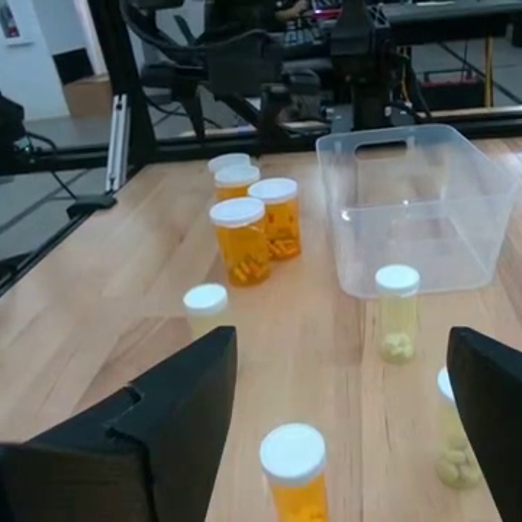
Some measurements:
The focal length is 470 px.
After rotating this photo by 180 degrees, is the bottle at 396,276 to the left or right of the white cap at 293,450?
Answer: Left.
Cutting a taut straight cable from the camera to each object, which object, the white cap at 293,450 or the bottle at 396,276, gets the shorter cable?
Answer: The white cap.
To slide the white cap at 293,450 away from the bottle at 396,276, which way do I push it, left or right, from the camera's view?
Answer: Left.
Is the claim 'the white cap at 293,450 is nearer the camera than the bottle at 396,276' true?
Answer: Yes.
